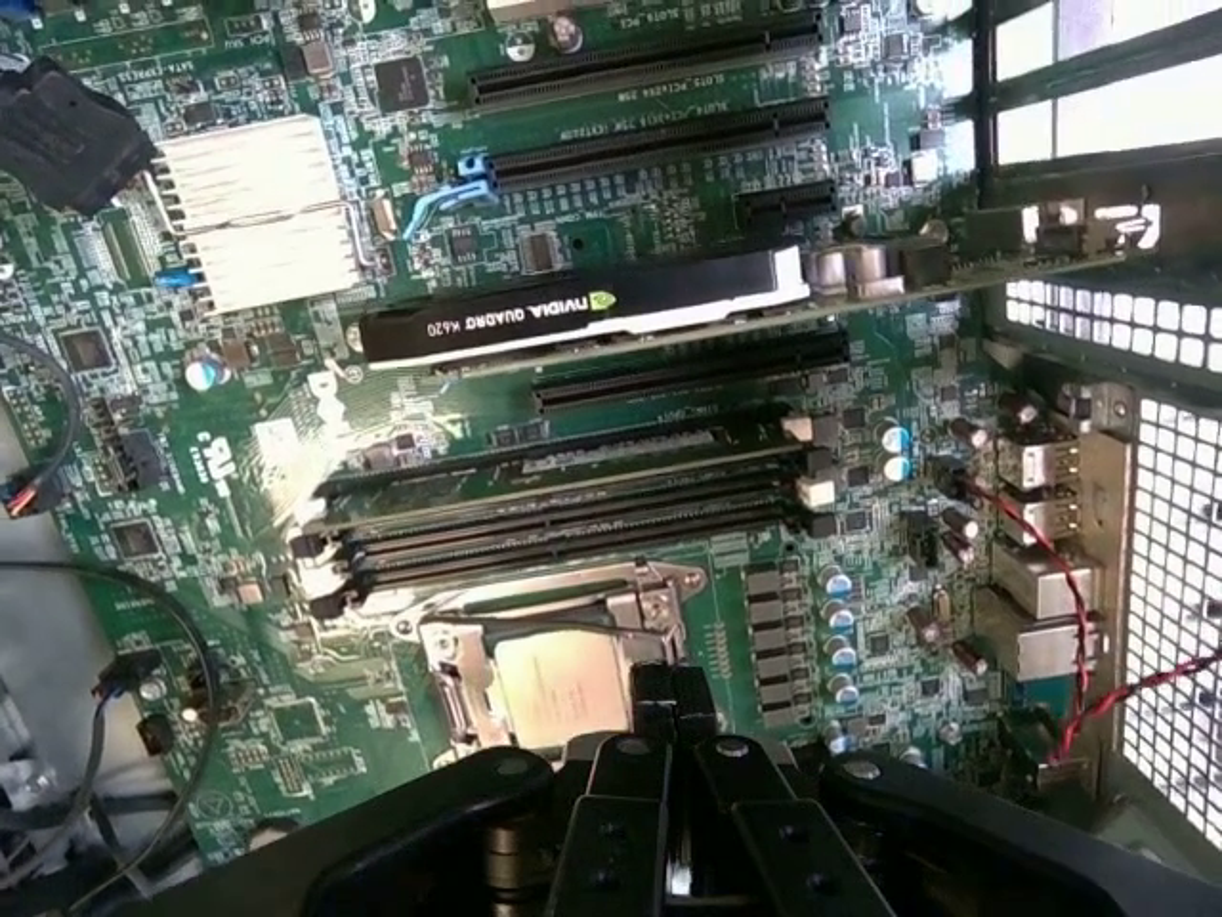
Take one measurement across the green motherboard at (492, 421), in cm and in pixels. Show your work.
Real span ≈ 27.0 cm
Opposite edges: (85, 432), (992, 408)
Span in pixels = sqrt((992 - 85)^2 + (432 - 408)^2) = 907 px
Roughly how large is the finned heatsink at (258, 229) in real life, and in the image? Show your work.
Real span ≈ 4.4 cm
Opposite edges: (238, 126), (273, 302)
Span in pixels = sqrt((273 - 238)^2 + (302 - 126)^2) = 179 px
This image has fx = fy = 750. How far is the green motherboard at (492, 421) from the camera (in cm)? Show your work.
Distance from the camera = focal length * real span / span in pixels = 750 * 27.0 / 907 = 22.3 cm
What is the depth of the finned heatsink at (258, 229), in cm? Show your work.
Distance from the camera = focal length * real span / span in pixels = 750 * 4.4 / 179 = 18.4 cm
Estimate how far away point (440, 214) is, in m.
0.204
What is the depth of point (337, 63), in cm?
19.1
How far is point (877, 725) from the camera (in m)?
0.261
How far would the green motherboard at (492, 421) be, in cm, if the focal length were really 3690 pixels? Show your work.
Distance from the camera = focal length * real span / span in pixels = 3690 * 27.0 / 907 = 109.8 cm
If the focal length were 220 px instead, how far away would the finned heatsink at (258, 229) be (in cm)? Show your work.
Distance from the camera = focal length * real span / span in pixels = 220 * 4.4 / 179 = 5.4 cm
